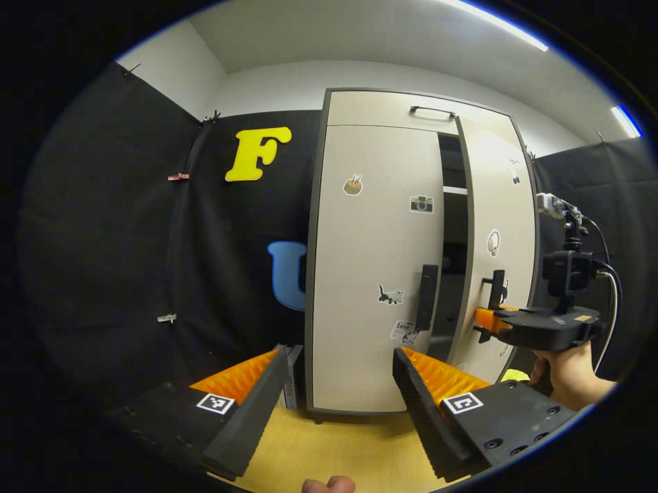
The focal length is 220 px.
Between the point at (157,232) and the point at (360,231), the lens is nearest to the point at (360,231).
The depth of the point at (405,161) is 0.413m.
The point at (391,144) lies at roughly 0.418m from the camera.
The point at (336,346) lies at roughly 0.427m from the camera.
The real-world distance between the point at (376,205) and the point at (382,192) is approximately 0.034m.
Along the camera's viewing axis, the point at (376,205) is 0.417m out.
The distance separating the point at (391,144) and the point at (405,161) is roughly 0.057m.
